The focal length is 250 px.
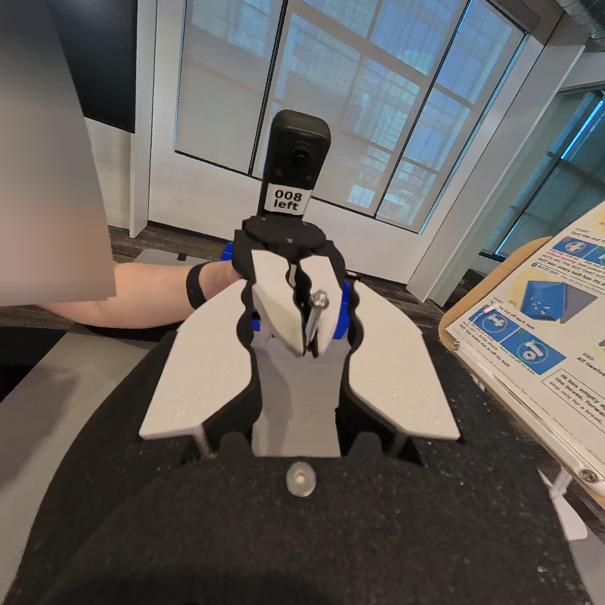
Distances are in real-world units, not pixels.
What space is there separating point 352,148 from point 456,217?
5.029 ft

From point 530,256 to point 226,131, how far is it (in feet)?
8.99

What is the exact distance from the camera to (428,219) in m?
3.24

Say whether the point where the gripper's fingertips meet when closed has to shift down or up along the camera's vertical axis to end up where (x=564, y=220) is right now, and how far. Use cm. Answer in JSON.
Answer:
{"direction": "up", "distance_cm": 120.8}

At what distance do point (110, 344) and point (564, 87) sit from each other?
3.95 m

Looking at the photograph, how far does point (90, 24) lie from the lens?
1.02 meters

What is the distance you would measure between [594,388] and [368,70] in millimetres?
3117

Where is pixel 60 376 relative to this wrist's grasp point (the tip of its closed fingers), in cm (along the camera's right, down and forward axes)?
(-29.8, 10.1, 17.0)

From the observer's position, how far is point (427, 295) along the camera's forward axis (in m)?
3.34

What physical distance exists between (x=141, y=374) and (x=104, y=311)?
1.109 feet

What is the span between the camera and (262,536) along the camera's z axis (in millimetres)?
42

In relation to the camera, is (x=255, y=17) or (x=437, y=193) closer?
(x=255, y=17)

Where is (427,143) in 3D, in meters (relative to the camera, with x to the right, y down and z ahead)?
(1.394, -1.778, 2.839)

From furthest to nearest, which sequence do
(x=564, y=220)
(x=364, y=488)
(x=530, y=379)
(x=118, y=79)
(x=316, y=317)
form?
(x=564, y=220) > (x=118, y=79) > (x=530, y=379) > (x=316, y=317) > (x=364, y=488)

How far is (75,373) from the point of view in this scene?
323 millimetres

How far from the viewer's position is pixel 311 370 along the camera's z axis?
464 mm

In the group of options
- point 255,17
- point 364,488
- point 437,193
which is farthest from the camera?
point 437,193

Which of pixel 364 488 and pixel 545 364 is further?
pixel 545 364

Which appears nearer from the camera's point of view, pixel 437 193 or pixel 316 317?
pixel 316 317

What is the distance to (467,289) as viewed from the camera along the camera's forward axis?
3600 mm

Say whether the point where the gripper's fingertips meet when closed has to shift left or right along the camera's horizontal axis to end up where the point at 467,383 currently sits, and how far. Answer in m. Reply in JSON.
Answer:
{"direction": "right", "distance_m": 0.048}

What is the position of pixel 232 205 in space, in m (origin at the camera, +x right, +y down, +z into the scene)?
(-0.740, -1.022, 2.678)

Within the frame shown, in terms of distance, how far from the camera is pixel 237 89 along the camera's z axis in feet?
7.41

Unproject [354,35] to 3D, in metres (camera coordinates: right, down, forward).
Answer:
(0.459, -2.354, 2.235)

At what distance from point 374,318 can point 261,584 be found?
0.08 metres

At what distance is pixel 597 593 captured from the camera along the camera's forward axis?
0.29m

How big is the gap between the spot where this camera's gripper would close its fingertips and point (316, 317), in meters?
0.02
